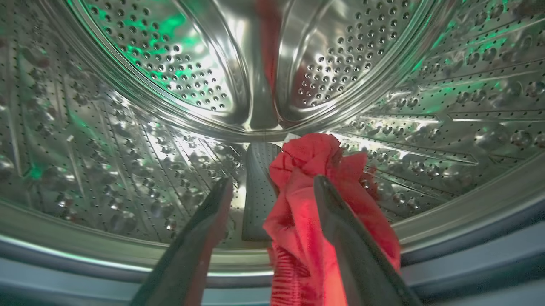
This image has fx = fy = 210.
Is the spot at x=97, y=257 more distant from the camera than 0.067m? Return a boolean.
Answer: true
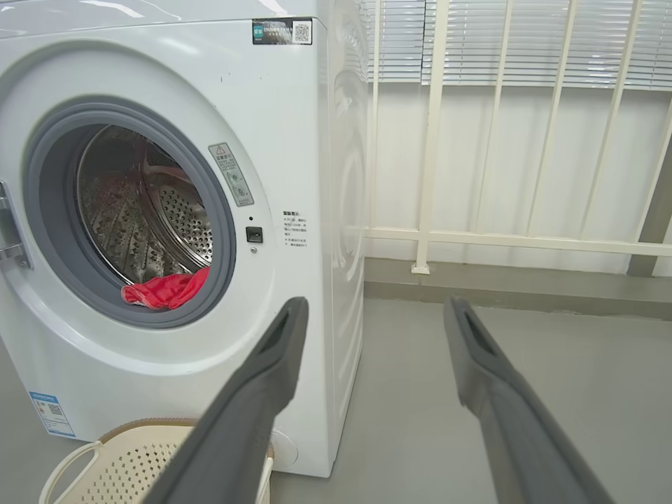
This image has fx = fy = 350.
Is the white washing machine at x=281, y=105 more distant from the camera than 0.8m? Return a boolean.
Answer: false
